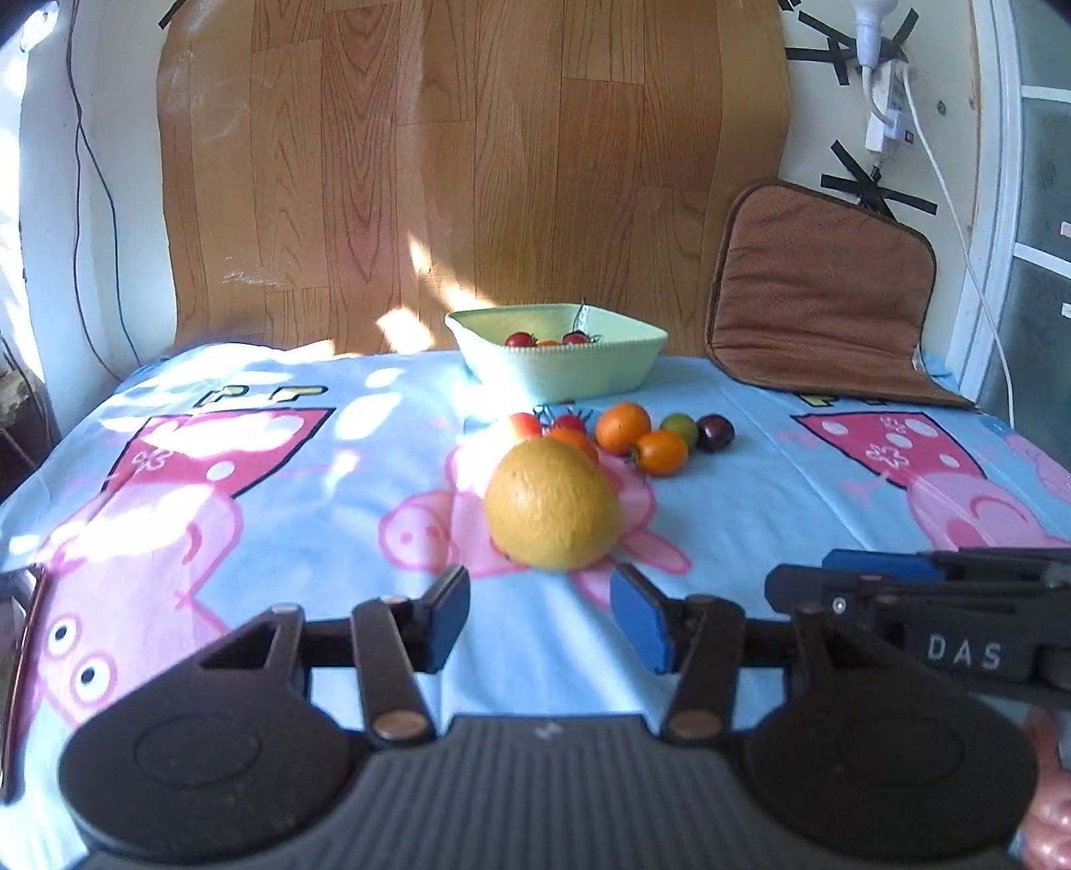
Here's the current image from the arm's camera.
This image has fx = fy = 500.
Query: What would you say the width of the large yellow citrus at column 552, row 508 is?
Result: approx. 6.2 cm
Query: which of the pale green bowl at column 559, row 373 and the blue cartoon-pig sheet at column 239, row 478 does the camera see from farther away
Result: the pale green bowl
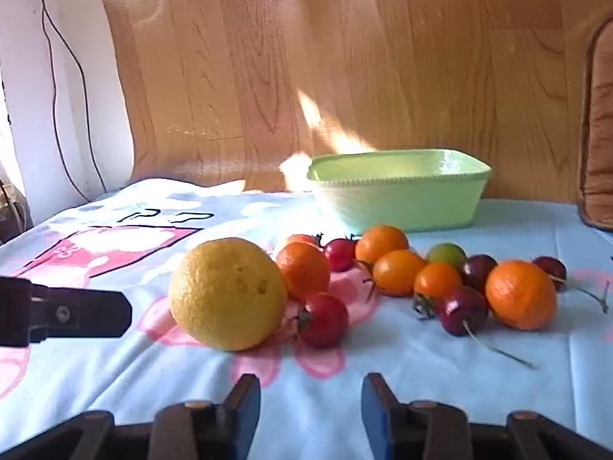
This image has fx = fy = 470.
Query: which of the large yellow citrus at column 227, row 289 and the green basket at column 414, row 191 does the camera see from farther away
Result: the green basket
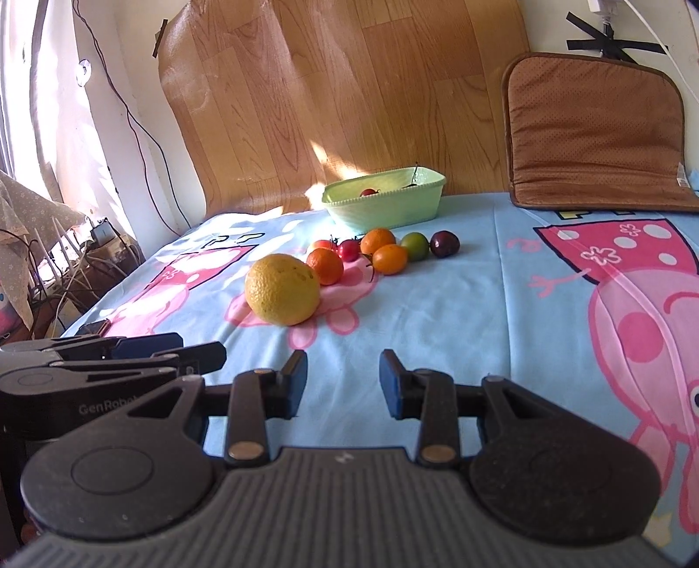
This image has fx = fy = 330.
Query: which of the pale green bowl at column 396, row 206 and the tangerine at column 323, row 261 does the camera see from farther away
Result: the pale green bowl
